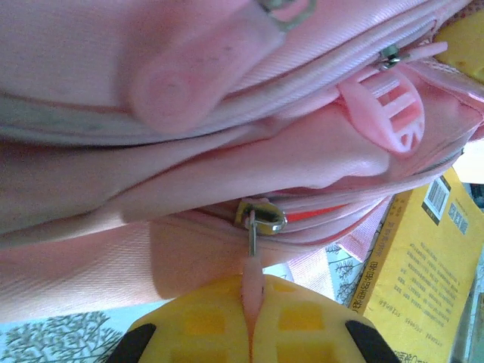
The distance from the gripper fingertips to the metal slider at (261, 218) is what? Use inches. Around 0.9 in to the metal slider at (261, 218).
